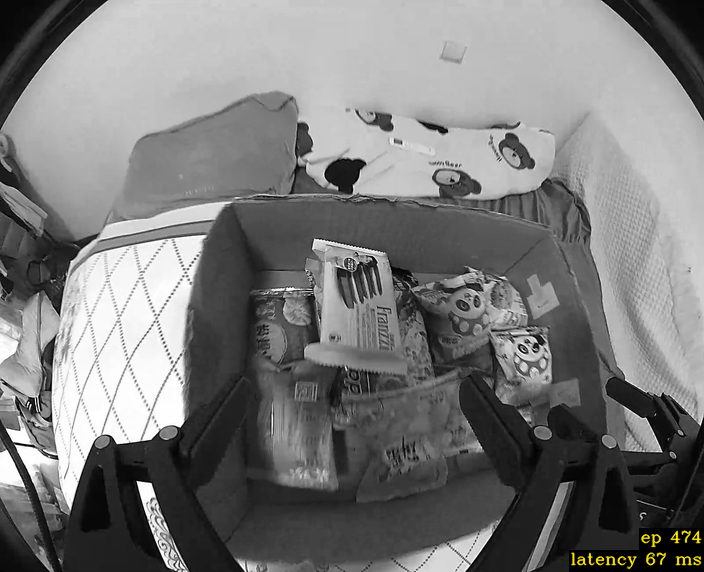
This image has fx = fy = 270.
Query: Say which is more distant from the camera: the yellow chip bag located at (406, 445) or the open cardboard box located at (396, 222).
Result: Of the two, the yellow chip bag located at (406, 445) and the open cardboard box located at (396, 222), the farther is the open cardboard box.
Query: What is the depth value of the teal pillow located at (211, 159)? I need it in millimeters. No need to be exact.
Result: The camera is separated from the teal pillow located at (211, 159) by 734 mm.
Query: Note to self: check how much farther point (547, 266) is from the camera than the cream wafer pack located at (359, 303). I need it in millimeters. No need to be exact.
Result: The offset in depth of point (547, 266) relative to the cream wafer pack located at (359, 303) is 50 mm.
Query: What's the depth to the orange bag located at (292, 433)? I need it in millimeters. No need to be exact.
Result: The orange bag located at (292, 433) appears at a camera distance of 182 mm.
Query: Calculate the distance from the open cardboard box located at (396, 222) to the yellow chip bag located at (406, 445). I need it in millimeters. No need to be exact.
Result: The distance from the open cardboard box located at (396, 222) to the yellow chip bag located at (406, 445) is 181 mm.
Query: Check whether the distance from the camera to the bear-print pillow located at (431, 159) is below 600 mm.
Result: no
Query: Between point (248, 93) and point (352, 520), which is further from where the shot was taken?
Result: Looking at point (352, 520) and point (248, 93), the one further back is point (248, 93).
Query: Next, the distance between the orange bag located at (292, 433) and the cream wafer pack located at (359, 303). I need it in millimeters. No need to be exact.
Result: The distance of the orange bag located at (292, 433) from the cream wafer pack located at (359, 303) is about 113 mm.
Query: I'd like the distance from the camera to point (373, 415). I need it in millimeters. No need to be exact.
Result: From the lens, point (373, 415) is about 178 mm away.
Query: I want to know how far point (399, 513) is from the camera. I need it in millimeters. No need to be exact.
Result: The range from the camera to point (399, 513) is 166 mm.
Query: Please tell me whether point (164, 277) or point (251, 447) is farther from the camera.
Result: Seen from the camera, of point (164, 277) and point (251, 447) the further one is point (164, 277).
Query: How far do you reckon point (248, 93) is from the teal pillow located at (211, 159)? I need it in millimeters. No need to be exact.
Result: The Euclidean distance from point (248, 93) to the teal pillow located at (211, 159) measures 279 mm.
